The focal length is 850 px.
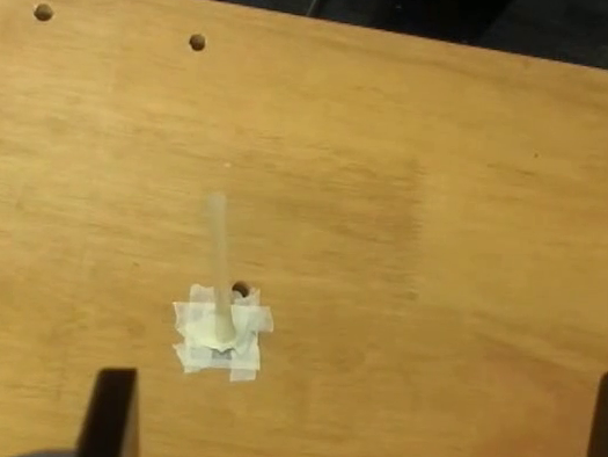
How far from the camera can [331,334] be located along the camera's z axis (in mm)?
421

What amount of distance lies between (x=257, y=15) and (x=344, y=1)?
0.952 meters

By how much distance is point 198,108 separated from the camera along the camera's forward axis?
1.429ft

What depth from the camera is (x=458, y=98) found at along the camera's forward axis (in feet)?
1.528

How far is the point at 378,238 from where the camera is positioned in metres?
0.438

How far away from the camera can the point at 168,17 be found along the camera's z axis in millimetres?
444

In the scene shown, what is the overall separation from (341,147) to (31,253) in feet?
0.542

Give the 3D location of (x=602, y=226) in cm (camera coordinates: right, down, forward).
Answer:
(15.3, 0.0, 46.4)

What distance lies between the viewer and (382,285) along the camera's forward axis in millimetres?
432

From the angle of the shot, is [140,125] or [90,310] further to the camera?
[140,125]

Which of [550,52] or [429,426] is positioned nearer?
[429,426]

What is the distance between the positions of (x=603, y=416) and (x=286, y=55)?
0.322 meters

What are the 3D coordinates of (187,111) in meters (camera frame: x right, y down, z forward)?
(-0.060, -0.059, 0.434)

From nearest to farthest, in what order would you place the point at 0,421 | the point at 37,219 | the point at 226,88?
the point at 0,421 → the point at 37,219 → the point at 226,88

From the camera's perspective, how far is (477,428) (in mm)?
424

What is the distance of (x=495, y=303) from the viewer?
1.450 feet

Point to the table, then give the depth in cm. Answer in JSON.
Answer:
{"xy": [14, 365], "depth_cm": 38.7}

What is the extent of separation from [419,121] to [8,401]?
0.251 m
